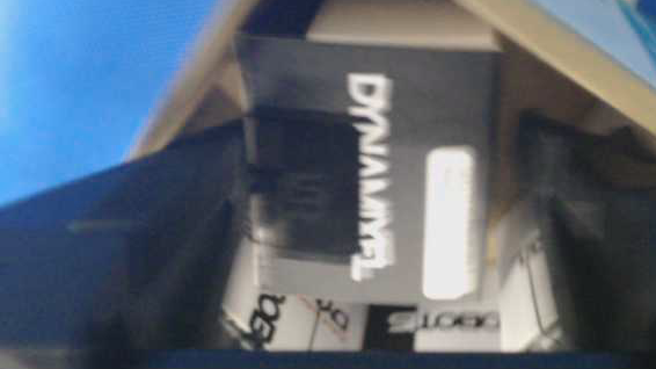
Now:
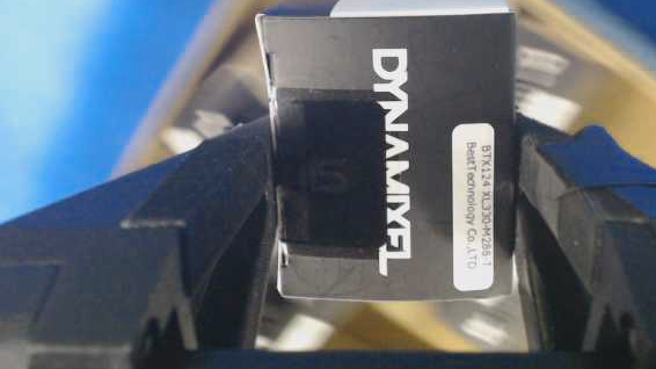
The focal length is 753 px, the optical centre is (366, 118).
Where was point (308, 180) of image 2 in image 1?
moved
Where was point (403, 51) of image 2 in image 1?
moved
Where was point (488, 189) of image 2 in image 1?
moved
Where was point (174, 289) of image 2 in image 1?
on the gripper
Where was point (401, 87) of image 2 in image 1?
moved
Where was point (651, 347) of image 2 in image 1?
on the gripper
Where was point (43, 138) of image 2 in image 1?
out of view
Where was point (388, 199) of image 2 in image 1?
moved
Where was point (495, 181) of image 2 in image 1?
moved
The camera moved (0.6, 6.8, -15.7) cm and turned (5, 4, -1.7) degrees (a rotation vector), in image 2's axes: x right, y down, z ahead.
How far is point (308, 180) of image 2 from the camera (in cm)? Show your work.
In image 1: it moved, so can't triangulate
Depth ≈ 14.3 cm
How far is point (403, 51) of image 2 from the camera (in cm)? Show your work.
In image 1: it moved, so can't triangulate
Depth ≈ 13.2 cm
